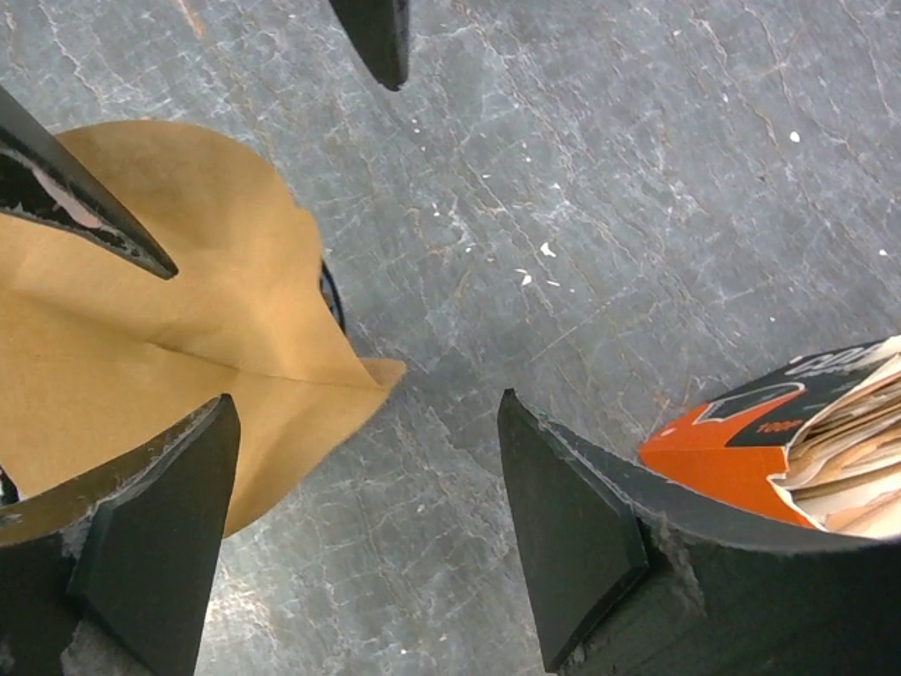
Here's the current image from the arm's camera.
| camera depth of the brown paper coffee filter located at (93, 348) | 0.177 m |
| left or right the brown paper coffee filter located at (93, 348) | Left |
